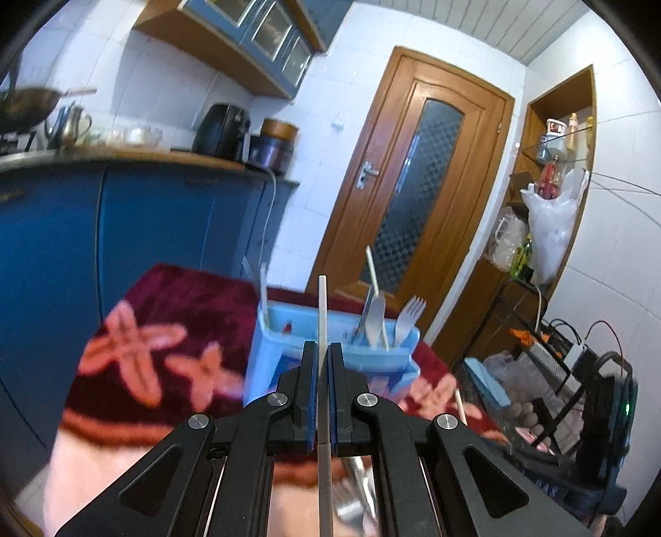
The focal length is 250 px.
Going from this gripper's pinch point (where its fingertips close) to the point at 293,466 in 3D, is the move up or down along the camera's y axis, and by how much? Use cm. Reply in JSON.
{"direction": "down", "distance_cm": 13.7}

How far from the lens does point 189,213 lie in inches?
28.76

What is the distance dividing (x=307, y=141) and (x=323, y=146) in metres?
0.11

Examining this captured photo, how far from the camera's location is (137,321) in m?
0.28

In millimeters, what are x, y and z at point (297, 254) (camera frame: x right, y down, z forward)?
(-180, -183, 1655)

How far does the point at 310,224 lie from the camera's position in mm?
1577

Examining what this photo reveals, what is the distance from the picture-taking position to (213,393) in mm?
244

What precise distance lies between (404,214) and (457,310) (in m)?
0.65

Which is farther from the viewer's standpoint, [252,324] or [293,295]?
[293,295]

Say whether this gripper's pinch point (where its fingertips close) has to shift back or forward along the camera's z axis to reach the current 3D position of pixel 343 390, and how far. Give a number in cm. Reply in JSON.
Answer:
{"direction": "back", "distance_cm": 5.1}

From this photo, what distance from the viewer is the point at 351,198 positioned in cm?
147.1

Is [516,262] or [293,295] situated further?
[516,262]

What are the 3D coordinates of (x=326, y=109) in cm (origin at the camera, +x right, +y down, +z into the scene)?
(0.8, -107.9, 132.9)

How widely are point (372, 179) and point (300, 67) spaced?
87.3cm

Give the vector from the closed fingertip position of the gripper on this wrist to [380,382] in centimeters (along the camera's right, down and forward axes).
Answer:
(5.1, 5.7, 8.8)

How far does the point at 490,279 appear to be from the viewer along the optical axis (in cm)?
107.5

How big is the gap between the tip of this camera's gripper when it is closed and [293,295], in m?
0.40

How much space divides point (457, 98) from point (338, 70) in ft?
2.54

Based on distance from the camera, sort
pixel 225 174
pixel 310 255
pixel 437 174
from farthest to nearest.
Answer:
1. pixel 310 255
2. pixel 437 174
3. pixel 225 174

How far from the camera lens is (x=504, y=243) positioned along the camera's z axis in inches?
42.57

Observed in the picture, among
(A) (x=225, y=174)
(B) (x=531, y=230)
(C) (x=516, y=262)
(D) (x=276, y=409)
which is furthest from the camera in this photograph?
(C) (x=516, y=262)

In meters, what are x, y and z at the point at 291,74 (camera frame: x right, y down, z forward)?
(-0.195, -1.232, 1.134)

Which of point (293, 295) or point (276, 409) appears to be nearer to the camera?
point (276, 409)

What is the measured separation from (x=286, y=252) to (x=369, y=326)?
1.44 m

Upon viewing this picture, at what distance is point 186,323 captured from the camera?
320mm

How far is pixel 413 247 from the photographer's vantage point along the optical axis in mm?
1490

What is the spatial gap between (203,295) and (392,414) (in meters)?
0.40
